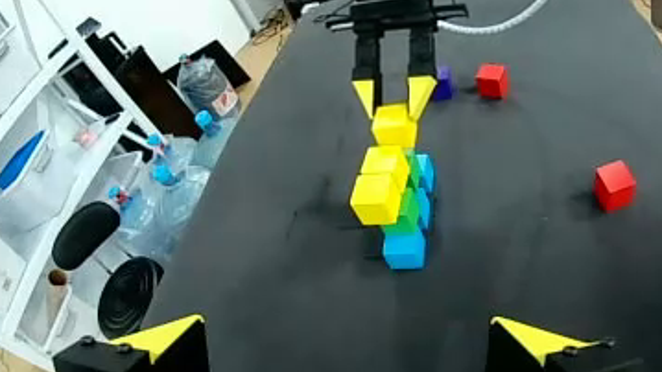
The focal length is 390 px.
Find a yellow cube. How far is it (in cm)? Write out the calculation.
Position in the image: (377, 196)
Opposite edges: (377, 174), (377, 223)
Size in pixels = 223 - 174 = 49 px
True size ~ 4.0 cm
Depth = focal length * true size / size in pixels = 390 * 4.0 / 49 = 31.8 cm
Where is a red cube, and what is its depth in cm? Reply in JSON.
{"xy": [614, 186], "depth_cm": 27.9}
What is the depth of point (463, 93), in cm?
47.5
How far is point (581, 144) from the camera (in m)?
0.35
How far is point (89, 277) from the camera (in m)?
1.27
